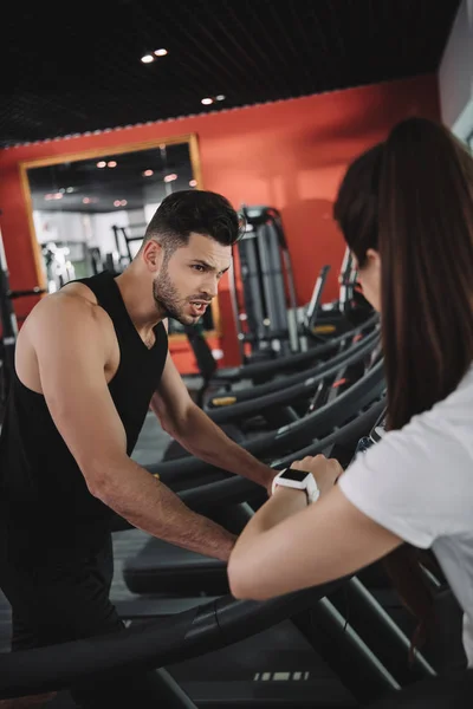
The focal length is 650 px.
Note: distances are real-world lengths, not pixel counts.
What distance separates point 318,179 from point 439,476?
766 cm

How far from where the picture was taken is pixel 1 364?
24.5 ft

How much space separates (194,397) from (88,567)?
5.21 meters

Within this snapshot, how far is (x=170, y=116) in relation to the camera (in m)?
8.10

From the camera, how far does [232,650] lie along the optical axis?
2322 mm

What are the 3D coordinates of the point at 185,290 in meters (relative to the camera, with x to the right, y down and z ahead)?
(-0.13, -0.16, 1.60)

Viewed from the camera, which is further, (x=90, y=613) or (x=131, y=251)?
(x=131, y=251)

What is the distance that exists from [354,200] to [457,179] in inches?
5.2

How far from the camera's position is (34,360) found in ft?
4.73

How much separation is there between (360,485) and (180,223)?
97 centimetres

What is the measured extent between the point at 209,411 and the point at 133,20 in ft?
11.0

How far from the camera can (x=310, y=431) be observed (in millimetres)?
2355

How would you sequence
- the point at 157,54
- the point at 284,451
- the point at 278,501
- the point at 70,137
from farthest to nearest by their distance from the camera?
the point at 70,137, the point at 157,54, the point at 284,451, the point at 278,501

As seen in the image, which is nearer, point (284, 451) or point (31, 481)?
point (31, 481)

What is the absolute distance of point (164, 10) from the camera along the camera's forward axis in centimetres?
469

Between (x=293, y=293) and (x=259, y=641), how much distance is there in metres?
5.29

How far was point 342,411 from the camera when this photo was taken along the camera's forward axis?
7.66 ft

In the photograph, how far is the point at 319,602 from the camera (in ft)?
5.33

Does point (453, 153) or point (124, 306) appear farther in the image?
point (124, 306)

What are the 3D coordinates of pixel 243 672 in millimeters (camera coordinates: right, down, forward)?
(22, 1058, 2172)

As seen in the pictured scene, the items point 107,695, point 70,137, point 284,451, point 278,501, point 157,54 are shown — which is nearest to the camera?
point 278,501

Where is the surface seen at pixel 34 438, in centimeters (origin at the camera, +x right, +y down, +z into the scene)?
(-46, 19, 150)

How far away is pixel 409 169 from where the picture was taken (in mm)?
796
